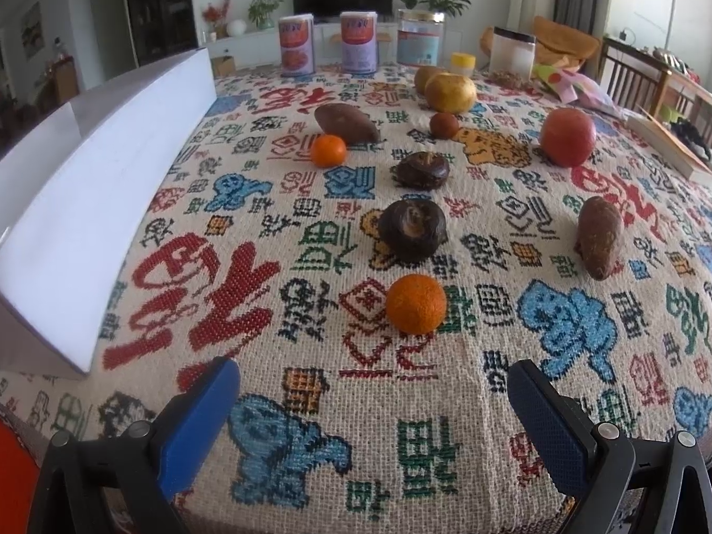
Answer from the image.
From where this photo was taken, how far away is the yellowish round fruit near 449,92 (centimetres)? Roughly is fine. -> 34 cm
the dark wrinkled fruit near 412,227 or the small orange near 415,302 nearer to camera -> the small orange
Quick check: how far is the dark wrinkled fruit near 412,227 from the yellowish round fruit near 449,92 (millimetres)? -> 250 mm
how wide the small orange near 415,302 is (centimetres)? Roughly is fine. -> 3 cm
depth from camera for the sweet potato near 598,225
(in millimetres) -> 183 mm
